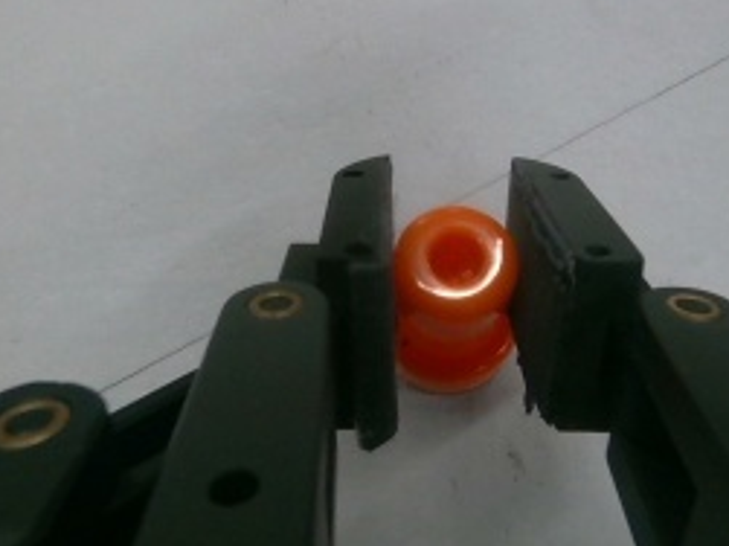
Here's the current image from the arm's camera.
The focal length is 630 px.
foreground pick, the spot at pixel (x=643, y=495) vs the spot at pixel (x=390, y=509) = the spot at pixel (x=643, y=495)
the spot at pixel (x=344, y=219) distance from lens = 93 millimeters
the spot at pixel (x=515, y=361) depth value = 111 millimeters
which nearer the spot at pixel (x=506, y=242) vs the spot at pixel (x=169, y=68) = the spot at pixel (x=506, y=242)
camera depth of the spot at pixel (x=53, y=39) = 153 millimeters
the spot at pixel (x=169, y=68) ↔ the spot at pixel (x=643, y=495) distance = 130 millimeters
